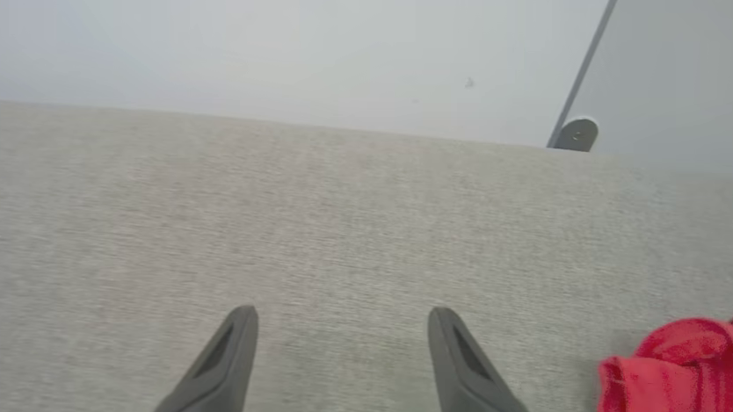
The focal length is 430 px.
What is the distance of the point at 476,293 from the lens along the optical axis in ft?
0.673

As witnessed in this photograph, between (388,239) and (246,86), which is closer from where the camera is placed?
(388,239)

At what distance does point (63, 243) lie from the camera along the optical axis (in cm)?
20.1

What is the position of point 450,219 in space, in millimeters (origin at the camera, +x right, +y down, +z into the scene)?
(46, 8, 244)

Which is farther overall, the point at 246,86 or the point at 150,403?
the point at 246,86

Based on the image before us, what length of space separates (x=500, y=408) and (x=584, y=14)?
0.438 m

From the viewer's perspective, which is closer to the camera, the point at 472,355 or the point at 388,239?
the point at 472,355

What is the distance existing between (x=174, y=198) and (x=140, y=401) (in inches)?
4.56

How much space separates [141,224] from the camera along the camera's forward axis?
21.5 centimetres

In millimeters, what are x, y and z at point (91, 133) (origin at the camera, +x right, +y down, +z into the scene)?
(-185, -49, 284)

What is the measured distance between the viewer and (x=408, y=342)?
18.1cm

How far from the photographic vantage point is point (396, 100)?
491 millimetres

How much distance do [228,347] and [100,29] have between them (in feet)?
1.613

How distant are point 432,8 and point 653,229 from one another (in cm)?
28.0

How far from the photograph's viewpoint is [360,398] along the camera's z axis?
16.1 centimetres

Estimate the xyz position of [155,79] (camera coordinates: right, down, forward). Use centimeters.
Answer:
(-23.8, -14.3, 48.6)

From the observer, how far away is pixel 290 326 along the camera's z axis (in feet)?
0.589

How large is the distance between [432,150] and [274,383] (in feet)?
0.627

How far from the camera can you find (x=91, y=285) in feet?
0.603

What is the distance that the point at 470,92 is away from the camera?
0.481m

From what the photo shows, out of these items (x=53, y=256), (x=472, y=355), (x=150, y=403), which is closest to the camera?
(x=472, y=355)

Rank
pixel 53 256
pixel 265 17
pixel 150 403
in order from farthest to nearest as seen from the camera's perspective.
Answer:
pixel 265 17 → pixel 53 256 → pixel 150 403

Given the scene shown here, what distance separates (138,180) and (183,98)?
290mm
